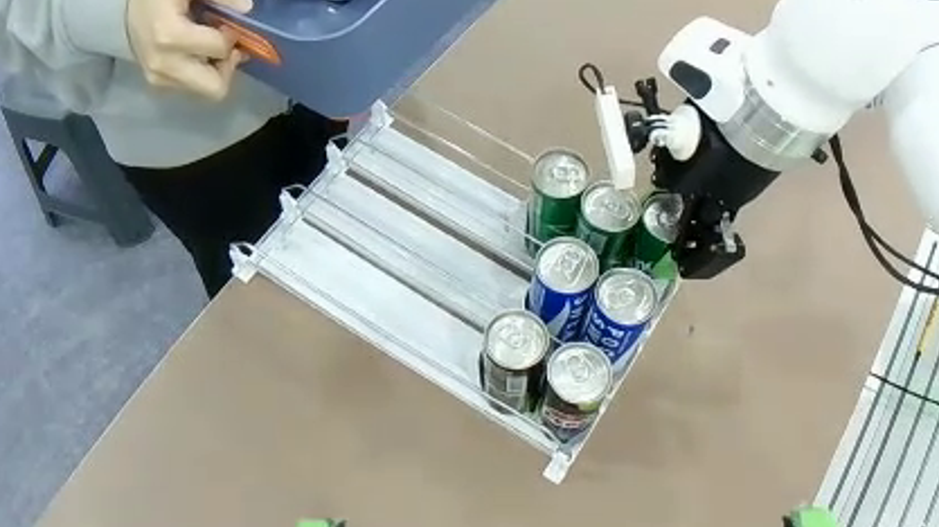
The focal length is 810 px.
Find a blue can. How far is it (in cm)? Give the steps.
Position in the image: (568, 269)
Edge pixels: (532, 280), (591, 297)
Size in pixels = √((591 − 532)² + (297 − 280)²) = 61 px
Real size ≈ 4.9 cm
Depth = focal length × real size / size in pixels = 810 × 4.9 / 61 = 65.1 cm
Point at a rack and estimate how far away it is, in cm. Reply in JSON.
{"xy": [401, 242], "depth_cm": 79.5}
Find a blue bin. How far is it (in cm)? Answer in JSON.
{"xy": [327, 55], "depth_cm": 52.5}
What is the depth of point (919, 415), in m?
0.936
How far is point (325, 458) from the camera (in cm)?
69.1
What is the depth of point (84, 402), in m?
1.523
